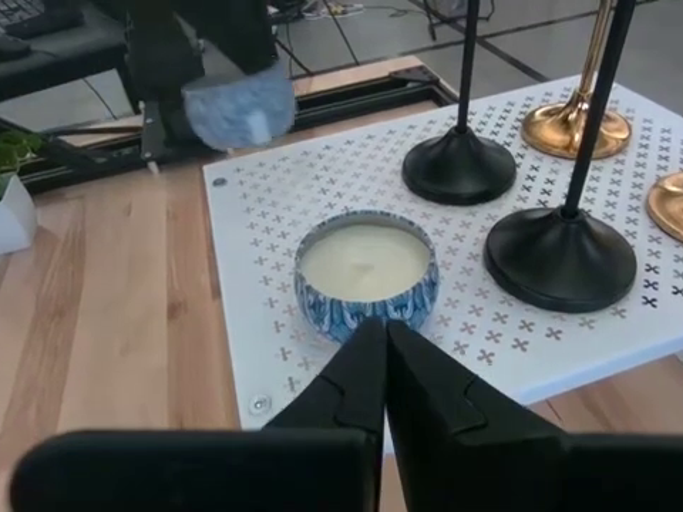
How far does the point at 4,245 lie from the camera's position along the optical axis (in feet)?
1.693

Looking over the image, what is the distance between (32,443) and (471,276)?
1.153 feet

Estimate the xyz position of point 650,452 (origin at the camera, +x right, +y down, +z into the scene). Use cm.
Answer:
(2.4, 1.5, 3.5)

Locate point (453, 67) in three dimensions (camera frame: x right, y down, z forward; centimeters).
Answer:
(63.5, -107.0, 264.0)

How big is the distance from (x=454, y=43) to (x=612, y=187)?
117.36 inches

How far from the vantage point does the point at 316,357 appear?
0.200 meters

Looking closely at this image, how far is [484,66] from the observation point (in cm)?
263.8

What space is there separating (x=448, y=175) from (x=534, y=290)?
0.090 m

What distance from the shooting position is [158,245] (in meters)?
0.509

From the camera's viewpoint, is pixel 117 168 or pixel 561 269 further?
pixel 117 168

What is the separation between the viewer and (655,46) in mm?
2599

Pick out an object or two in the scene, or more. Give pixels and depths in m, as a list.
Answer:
- low round candle tin [363, 273]: 0.188 m

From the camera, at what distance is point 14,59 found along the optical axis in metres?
0.817

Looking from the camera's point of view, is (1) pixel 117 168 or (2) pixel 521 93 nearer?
(2) pixel 521 93

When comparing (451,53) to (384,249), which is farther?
(451,53)

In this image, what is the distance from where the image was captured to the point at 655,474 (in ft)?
0.117

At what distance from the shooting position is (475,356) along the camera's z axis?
0.634 ft
